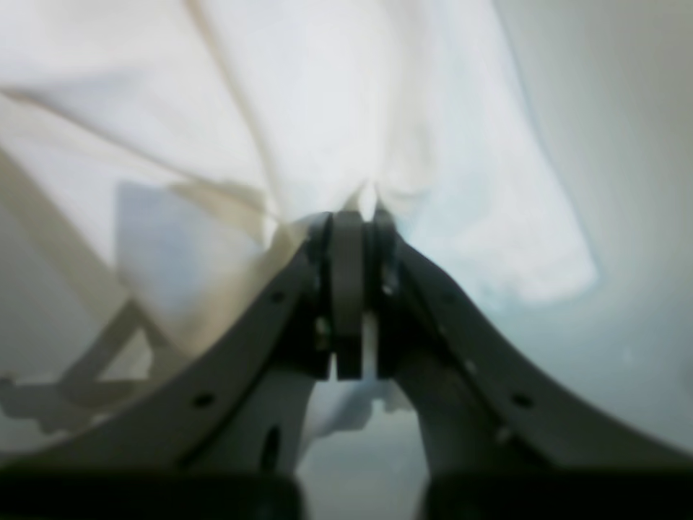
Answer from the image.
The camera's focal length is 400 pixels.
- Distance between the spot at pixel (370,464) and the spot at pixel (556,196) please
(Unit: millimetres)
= 143
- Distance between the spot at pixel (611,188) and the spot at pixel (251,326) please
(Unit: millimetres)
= 161
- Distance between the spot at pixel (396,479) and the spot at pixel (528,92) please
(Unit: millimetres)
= 178
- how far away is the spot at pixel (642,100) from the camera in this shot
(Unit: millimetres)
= 150
